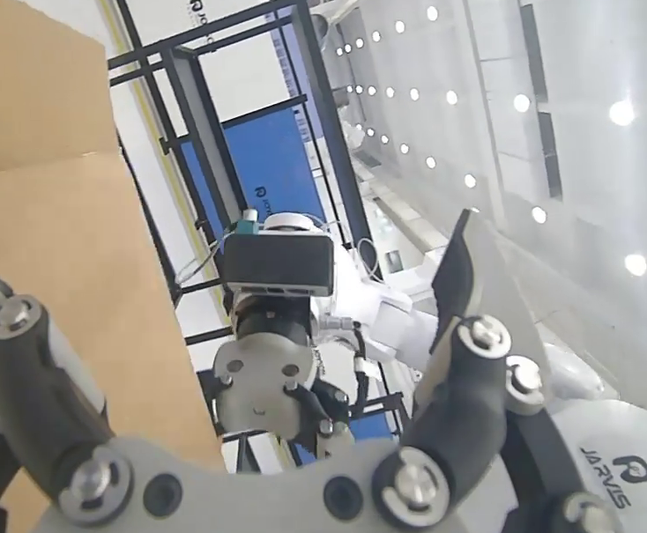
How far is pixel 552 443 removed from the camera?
85 millimetres

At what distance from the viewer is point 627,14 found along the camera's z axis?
3843mm

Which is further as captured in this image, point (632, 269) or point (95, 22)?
point (632, 269)

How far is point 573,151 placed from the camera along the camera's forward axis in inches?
192.60

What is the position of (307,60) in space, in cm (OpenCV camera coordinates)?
(-3.4, -50.5, 98.5)

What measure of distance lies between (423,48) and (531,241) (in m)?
3.014

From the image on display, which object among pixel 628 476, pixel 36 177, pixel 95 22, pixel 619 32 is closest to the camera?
pixel 36 177

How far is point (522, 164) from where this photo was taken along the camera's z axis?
215.75 inches

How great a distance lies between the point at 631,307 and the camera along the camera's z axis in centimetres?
496.7

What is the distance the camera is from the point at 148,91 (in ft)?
9.540

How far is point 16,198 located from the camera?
229 millimetres

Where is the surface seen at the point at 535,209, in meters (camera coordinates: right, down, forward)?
(2.649, -0.732, 5.645)

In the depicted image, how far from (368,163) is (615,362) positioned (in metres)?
4.135

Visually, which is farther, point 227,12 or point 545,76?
point 545,76

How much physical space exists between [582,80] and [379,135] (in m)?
3.059

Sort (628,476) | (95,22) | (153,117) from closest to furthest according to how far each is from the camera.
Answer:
(628,476)
(95,22)
(153,117)

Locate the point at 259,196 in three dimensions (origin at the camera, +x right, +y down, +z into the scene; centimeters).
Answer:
(-49.5, -54.6, 325.6)

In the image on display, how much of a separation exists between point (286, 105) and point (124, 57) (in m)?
2.244

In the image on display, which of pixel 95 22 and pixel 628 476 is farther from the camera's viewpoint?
pixel 95 22

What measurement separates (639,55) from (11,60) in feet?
16.917

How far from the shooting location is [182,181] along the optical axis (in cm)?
324.7

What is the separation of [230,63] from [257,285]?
3.020m

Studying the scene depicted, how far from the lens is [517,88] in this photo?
5.076 meters
